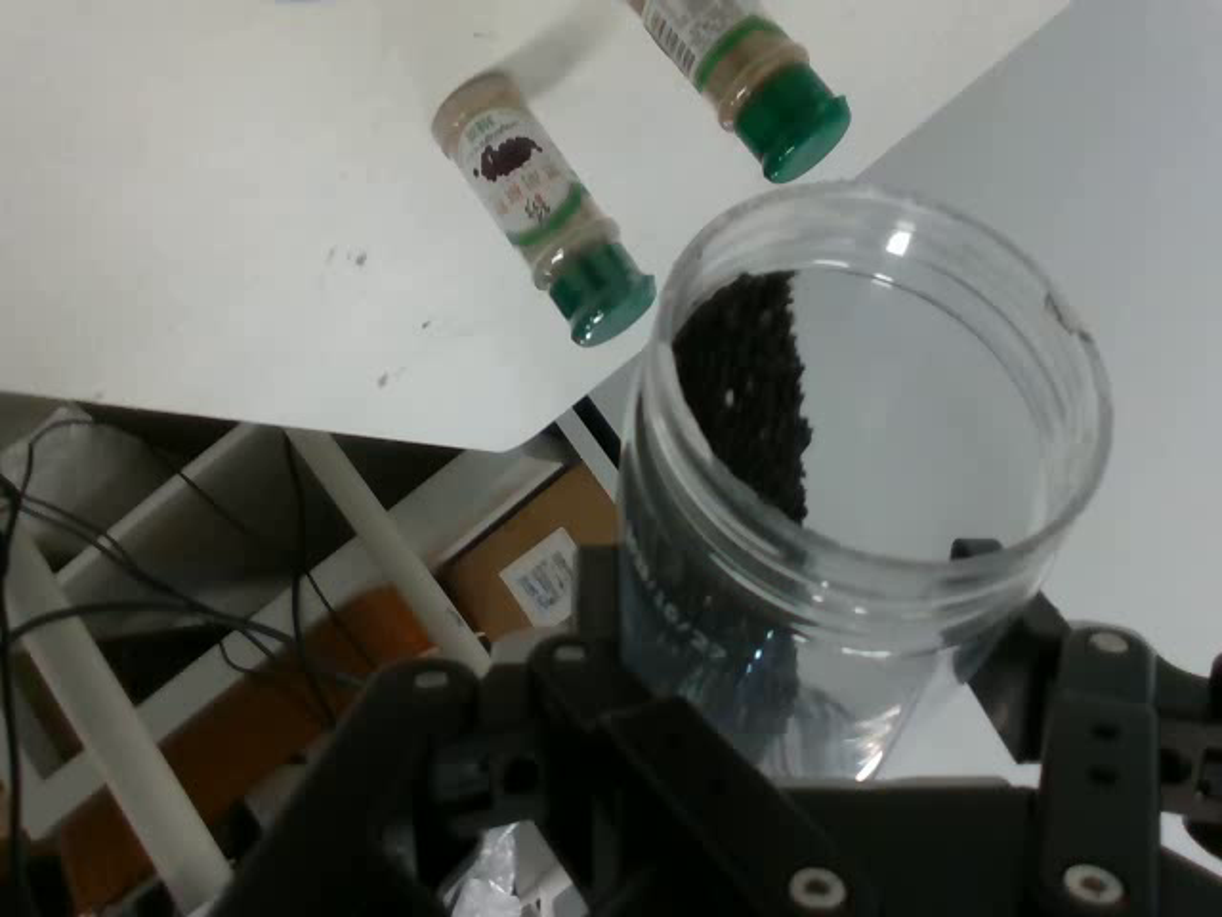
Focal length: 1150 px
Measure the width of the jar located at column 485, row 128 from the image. The jar located at column 485, row 128: about 3.4cm.
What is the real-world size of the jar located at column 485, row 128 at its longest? About 10.7cm.
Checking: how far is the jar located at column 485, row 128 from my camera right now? Somewhere near 42.5cm.
